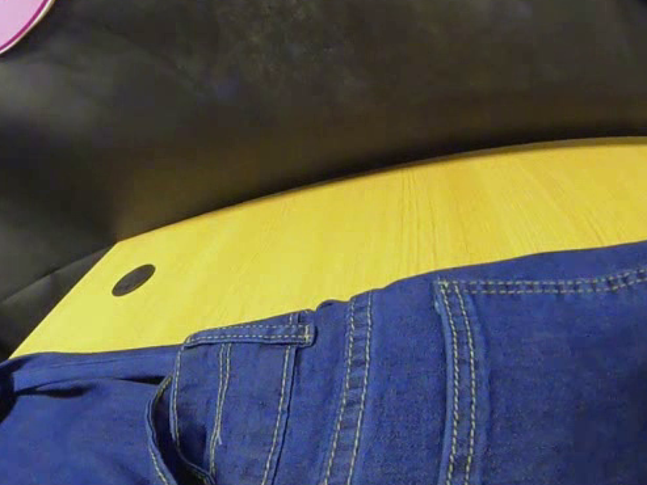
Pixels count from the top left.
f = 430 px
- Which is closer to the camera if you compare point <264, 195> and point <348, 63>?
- Point <348, 63> is closer.
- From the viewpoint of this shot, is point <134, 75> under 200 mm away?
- nope
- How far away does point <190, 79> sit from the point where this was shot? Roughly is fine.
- I'd say 407 mm.
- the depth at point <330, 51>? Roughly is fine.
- About 383 mm.
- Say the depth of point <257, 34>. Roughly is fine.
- Its depth is about 375 mm.
